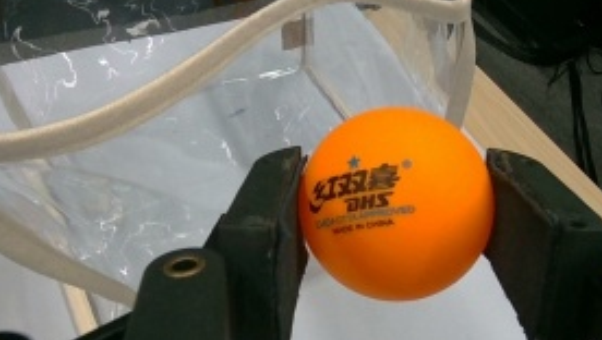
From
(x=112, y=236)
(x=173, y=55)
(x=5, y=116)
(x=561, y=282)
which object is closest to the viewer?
(x=561, y=282)

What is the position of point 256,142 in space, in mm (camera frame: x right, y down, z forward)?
(-36, -23, 401)

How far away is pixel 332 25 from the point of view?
0.50 meters

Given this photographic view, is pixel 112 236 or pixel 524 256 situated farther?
pixel 112 236

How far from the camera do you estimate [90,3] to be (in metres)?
0.36

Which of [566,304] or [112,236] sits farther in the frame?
[112,236]

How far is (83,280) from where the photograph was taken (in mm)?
197

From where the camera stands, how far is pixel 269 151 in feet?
1.30

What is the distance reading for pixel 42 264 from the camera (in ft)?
0.58

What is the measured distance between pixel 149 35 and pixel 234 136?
0.454 feet

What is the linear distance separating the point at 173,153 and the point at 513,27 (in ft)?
4.70

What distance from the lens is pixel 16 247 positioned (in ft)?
0.55

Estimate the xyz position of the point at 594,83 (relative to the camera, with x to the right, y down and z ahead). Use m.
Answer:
(0.961, -0.282, 1.444)

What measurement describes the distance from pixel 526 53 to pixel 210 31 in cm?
131.4

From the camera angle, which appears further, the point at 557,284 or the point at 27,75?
the point at 27,75

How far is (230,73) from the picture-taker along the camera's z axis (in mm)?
446

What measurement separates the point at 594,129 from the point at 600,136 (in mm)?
27

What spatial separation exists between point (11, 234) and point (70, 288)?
16.8 centimetres

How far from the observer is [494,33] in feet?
4.98

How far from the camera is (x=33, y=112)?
393mm

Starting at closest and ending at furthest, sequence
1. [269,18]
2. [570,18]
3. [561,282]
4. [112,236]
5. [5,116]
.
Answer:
[561,282] < [269,18] < [112,236] < [5,116] < [570,18]

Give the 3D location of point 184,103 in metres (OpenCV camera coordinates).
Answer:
(-0.099, -0.058, 0.422)

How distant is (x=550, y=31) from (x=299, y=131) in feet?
4.48
